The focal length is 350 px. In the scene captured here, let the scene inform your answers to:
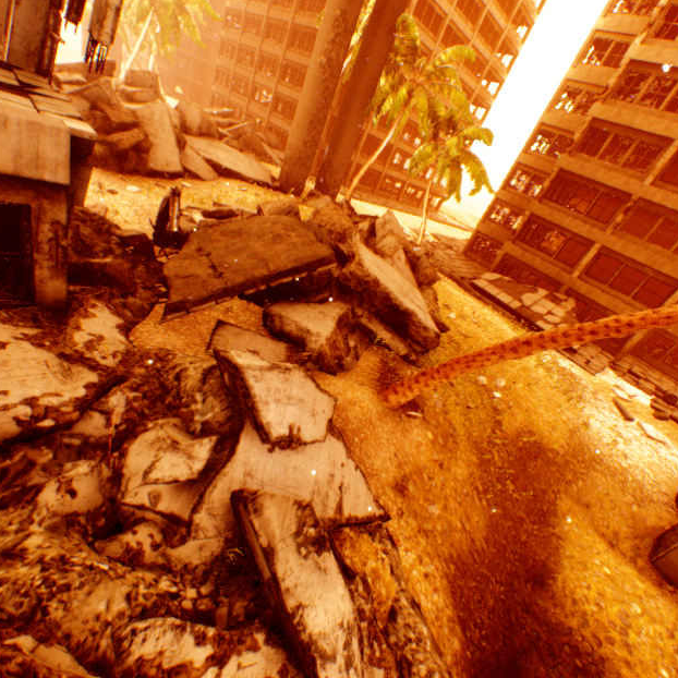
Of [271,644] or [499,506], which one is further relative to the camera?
[499,506]

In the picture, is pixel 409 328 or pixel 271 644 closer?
pixel 271 644

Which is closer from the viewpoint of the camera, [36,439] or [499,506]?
[36,439]

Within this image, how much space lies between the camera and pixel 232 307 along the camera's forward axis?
26.3 feet

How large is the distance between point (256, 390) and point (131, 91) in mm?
20560

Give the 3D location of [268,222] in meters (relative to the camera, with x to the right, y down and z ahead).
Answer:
(-1.74, -2.88, 8.65)

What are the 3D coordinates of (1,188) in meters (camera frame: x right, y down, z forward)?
(-4.15, -1.86, 4.33)

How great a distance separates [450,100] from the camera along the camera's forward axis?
21.3m

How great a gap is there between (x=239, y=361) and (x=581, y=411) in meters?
15.7

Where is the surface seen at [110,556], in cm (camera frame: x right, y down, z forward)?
(-224, 214, 346)

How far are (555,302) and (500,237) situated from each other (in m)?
10.3

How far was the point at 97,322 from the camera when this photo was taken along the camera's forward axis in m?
5.70

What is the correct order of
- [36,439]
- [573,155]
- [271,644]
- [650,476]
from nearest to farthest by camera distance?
[271,644] → [36,439] → [650,476] → [573,155]

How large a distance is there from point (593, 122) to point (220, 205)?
909 inches

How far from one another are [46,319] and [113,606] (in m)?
4.33

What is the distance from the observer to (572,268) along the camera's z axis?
74.7 ft

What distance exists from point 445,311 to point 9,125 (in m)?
13.6

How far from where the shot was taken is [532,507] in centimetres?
1063

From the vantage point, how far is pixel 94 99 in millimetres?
13438

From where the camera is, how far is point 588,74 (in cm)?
2497

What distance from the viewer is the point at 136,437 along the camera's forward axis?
176 inches

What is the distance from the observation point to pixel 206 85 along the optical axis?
55892 millimetres

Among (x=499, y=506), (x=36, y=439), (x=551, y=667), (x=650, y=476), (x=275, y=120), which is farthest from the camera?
(x=275, y=120)
